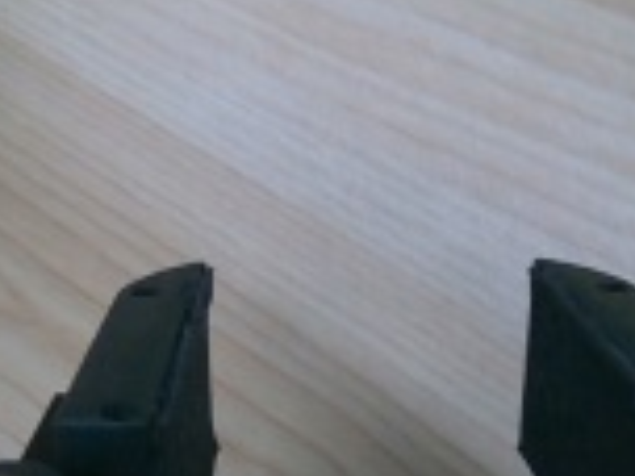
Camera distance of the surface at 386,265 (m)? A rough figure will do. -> Roughly 0.14 metres.
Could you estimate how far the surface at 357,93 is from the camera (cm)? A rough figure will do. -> Roughly 15 centimetres.
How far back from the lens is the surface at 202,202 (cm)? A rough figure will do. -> Roughly 15 centimetres.
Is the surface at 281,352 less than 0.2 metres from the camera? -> Yes.
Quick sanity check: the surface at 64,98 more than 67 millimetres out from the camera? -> Yes.
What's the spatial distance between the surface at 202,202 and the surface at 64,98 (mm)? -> Roughly 32 millimetres.
